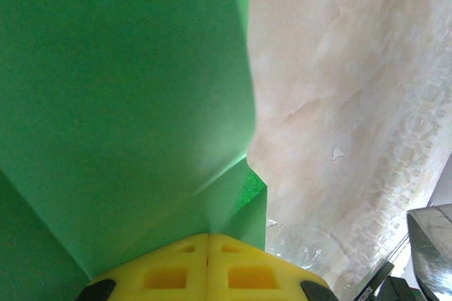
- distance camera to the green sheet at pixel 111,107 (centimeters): 5.5
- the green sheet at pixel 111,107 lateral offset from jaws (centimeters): 1.8 to the left
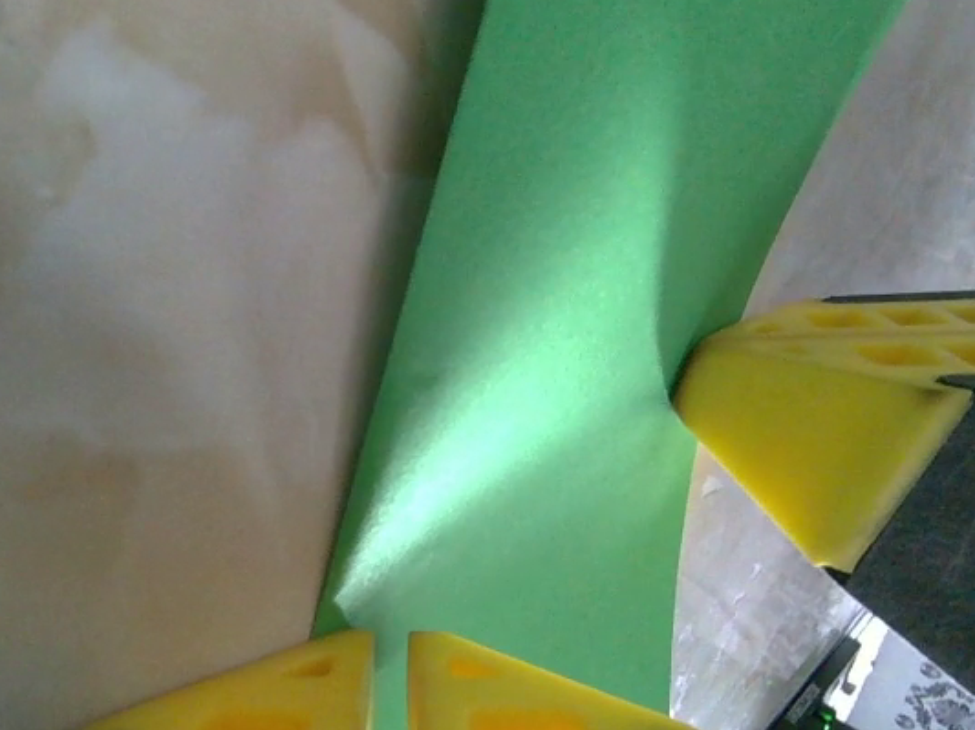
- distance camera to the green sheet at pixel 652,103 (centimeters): 9.0
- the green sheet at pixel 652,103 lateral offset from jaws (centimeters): 3.3 to the right
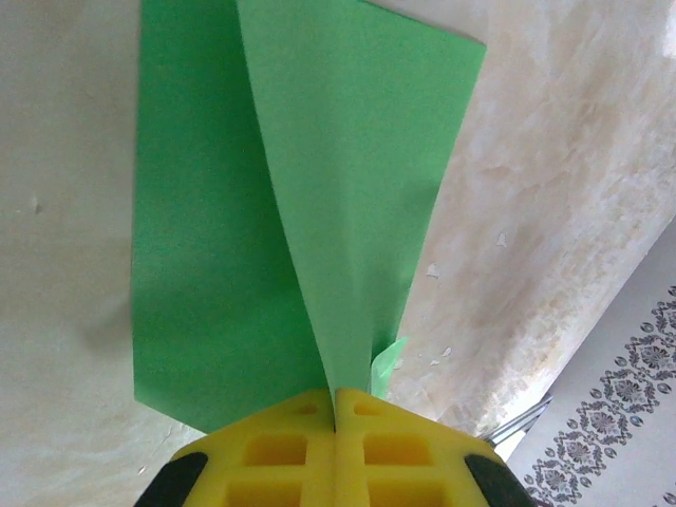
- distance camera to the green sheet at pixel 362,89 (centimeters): 9.6
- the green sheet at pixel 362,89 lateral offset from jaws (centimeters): 0.6 to the right
